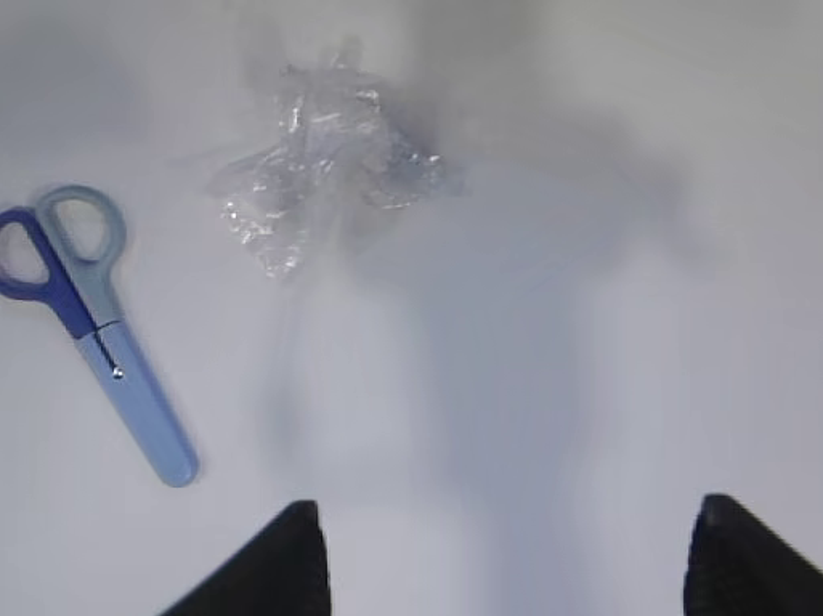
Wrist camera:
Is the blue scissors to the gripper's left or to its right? Left
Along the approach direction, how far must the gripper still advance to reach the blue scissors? About 194 mm
